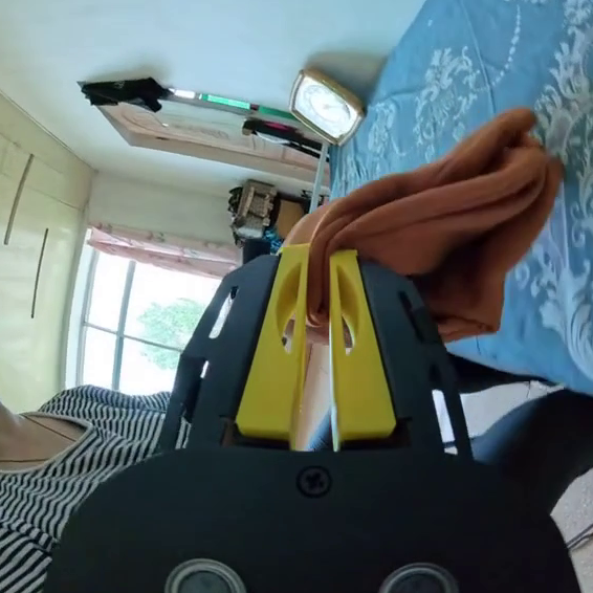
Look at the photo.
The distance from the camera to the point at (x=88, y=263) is 4.3 meters.
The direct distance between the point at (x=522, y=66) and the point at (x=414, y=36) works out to 0.8 meters.
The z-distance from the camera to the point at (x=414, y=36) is 0.8 meters.
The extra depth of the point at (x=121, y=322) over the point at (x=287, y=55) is 3.3 meters.
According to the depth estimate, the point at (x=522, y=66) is 0.4 meters from the camera.
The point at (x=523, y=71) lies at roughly 0.4 meters from the camera.
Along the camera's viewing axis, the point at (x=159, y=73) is 1.5 meters out.
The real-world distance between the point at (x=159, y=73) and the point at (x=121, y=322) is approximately 4.1 meters.
